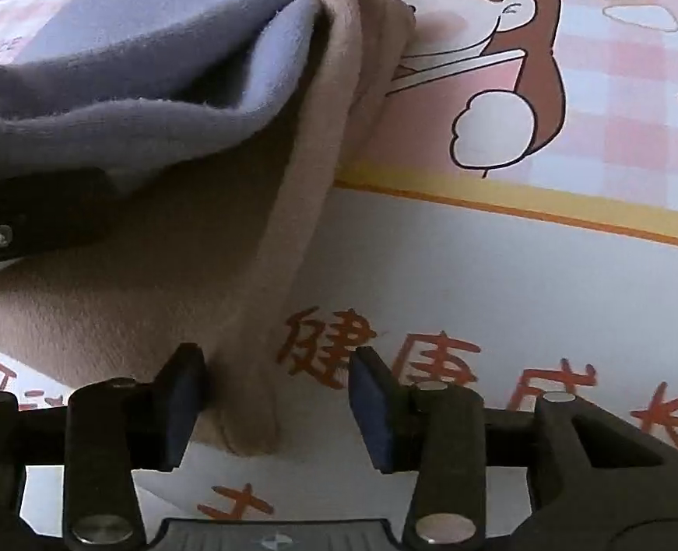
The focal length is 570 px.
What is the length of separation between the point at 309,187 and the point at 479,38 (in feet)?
0.48

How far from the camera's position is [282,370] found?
0.18m

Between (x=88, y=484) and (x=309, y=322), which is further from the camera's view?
(x=309, y=322)

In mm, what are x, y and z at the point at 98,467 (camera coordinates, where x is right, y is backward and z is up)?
(-30, -68, -26)

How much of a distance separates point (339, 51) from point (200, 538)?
0.17m

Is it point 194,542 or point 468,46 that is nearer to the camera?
point 194,542

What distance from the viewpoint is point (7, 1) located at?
456mm

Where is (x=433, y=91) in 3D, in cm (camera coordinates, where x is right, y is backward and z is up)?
(4.1, -23.5, 7.6)

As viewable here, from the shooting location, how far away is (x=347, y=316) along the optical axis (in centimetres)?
18.7

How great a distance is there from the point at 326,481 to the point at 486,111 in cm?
15.2

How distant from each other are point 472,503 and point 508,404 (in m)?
0.10

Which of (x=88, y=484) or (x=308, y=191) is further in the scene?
(x=308, y=191)

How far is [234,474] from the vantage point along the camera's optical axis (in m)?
0.17

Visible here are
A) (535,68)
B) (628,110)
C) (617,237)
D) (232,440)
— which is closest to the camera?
(232,440)

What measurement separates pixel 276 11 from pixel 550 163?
0.12 meters

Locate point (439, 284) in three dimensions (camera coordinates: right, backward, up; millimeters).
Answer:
(32, -185, -3)

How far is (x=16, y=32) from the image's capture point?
0.40 meters

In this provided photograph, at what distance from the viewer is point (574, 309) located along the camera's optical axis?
0.17 m

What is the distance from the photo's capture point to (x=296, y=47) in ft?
0.63

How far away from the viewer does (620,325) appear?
16.2 cm

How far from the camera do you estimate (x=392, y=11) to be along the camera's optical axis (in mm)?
235

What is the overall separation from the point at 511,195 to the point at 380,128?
0.208ft

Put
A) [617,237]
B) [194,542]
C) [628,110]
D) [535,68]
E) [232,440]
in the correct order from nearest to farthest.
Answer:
[194,542] → [232,440] → [617,237] → [628,110] → [535,68]
